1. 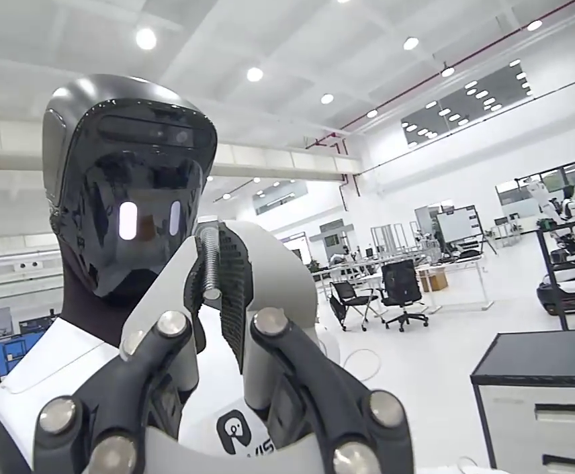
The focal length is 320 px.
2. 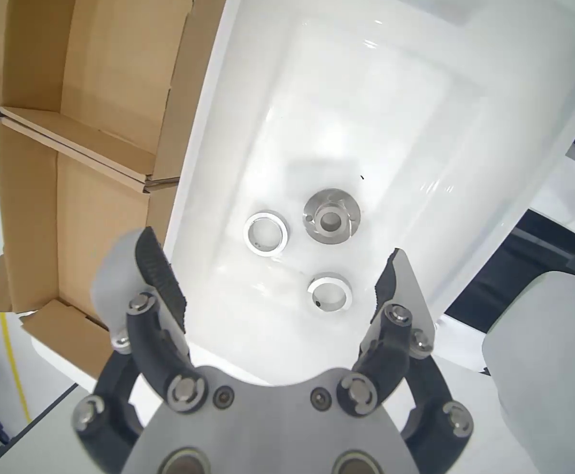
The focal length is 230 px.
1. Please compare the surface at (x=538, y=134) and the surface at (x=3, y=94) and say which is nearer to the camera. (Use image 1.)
The surface at (x=3, y=94)
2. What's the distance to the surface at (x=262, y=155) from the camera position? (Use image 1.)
5.89 m
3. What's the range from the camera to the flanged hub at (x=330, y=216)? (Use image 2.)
0.22 m
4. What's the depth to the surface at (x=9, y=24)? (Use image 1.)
2.47 m
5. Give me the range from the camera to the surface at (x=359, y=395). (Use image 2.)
0.06 m
